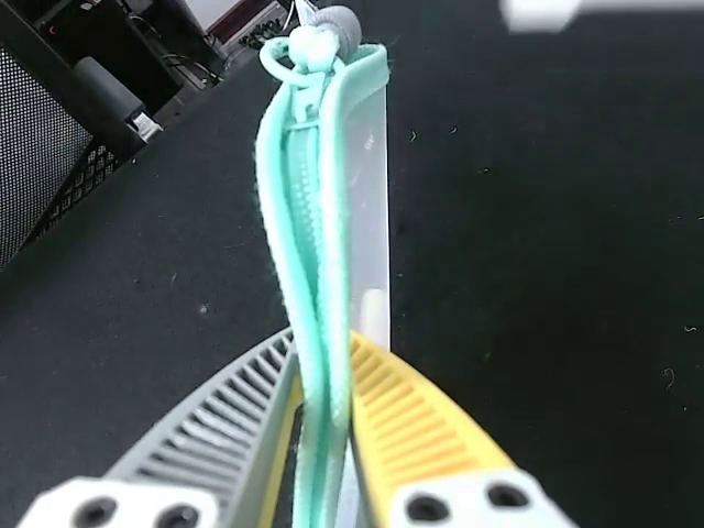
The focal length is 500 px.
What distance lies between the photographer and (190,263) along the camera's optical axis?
32.6 centimetres

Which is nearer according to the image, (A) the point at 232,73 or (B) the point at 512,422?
(B) the point at 512,422

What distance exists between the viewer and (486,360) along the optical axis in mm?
254

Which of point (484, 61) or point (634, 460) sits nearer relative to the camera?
point (634, 460)

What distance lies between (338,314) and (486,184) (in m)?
0.205

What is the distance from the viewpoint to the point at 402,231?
0.956ft

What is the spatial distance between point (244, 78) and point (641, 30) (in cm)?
25.7

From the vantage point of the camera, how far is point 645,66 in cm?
28.5

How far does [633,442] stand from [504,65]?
221 mm

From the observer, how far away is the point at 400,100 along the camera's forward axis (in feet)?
1.057

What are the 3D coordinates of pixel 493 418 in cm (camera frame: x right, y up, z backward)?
(7.5, -7.9, -24.5)

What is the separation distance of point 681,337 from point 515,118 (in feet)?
0.477

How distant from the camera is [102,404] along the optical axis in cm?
30.9

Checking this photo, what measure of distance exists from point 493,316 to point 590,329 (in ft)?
0.149

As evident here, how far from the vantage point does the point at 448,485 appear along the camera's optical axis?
75 millimetres

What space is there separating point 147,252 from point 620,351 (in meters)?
0.285

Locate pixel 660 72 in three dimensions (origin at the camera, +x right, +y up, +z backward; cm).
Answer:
(18.0, 10.4, -28.1)

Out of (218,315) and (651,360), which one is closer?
(651,360)

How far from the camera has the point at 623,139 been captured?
27.3 centimetres

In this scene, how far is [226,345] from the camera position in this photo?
0.298 meters

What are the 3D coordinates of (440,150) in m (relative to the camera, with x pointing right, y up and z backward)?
(0.060, 0.065, -0.302)
